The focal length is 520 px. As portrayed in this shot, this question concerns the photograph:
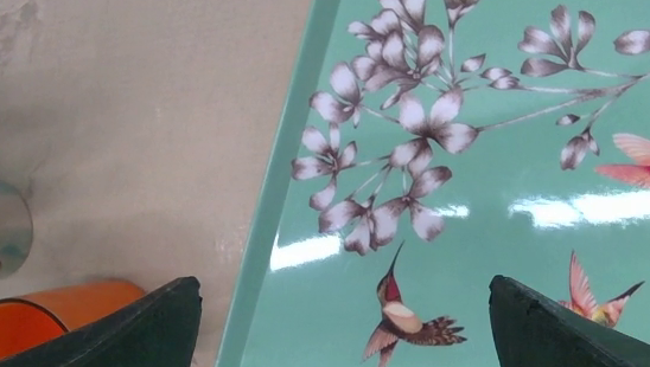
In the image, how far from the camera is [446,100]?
0.297 meters

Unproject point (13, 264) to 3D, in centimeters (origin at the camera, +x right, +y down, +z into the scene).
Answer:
(-22.0, 5.8, 36.8)

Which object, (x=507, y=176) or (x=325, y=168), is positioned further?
(x=325, y=168)

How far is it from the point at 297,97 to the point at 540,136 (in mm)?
142

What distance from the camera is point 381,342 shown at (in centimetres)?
30.3

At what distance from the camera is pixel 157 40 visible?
35.7 centimetres

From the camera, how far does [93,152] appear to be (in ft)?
1.210

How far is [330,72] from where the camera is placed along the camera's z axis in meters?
0.318

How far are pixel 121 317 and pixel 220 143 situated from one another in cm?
24.2

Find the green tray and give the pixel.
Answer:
(562, 290)

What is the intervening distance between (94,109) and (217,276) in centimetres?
14.7

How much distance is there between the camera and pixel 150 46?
358 millimetres

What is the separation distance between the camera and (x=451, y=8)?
0.299 m

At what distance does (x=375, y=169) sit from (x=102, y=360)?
232 mm

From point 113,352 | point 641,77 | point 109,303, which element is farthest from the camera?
point 109,303

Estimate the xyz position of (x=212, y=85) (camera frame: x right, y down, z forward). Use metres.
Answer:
(-0.073, -0.063, 0.344)

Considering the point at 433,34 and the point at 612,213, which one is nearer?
the point at 612,213

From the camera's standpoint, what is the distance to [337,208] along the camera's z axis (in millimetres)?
313
